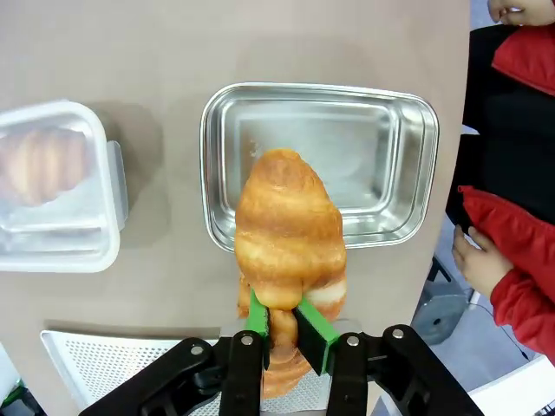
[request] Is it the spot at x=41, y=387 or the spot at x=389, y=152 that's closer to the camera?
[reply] The spot at x=389, y=152.
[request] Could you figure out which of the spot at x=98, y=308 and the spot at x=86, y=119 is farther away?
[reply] My answer is the spot at x=98, y=308.
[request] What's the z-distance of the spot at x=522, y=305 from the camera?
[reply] Roughly 31.1cm.
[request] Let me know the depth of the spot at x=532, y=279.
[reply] About 31.6cm.
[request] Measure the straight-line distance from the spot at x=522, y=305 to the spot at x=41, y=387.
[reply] Straight line: 72.3cm.
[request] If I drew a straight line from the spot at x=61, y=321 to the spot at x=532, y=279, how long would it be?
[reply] It's about 60.7cm.
